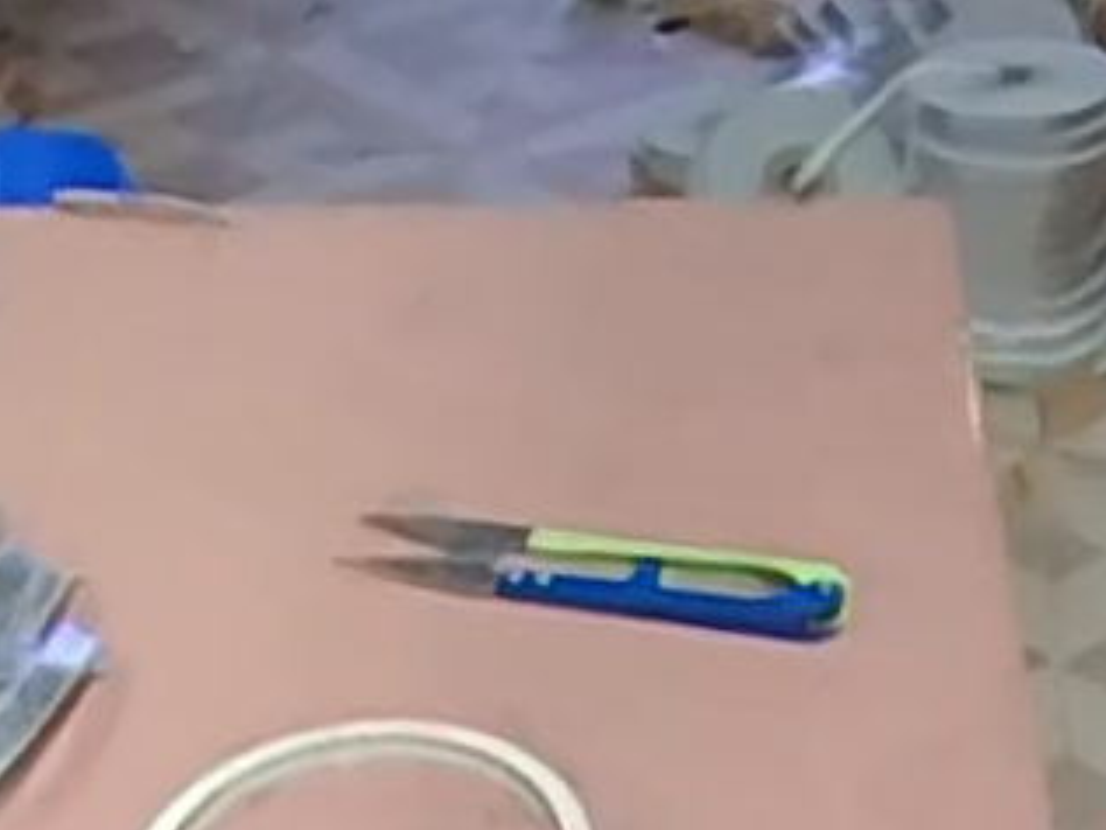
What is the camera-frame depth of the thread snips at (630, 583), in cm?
50.6
